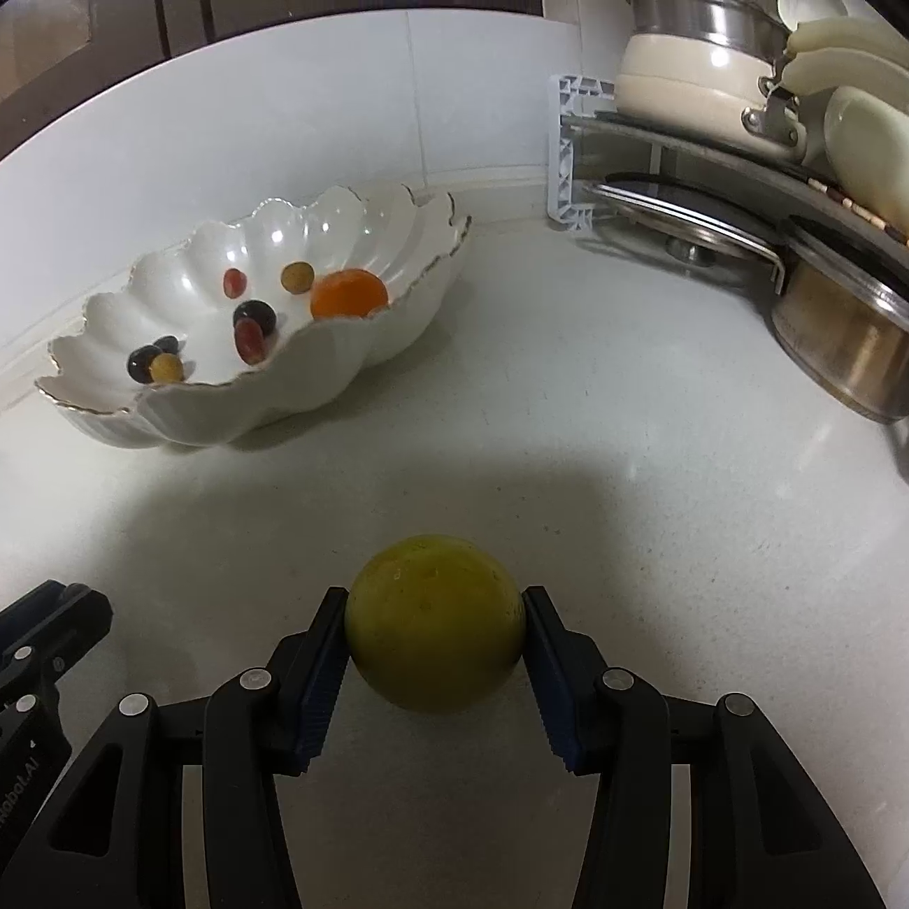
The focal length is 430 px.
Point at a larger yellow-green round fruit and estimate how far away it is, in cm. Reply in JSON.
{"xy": [435, 623], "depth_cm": 9.0}
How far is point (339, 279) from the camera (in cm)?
22.5
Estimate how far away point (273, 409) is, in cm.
17.1
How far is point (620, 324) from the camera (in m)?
0.254
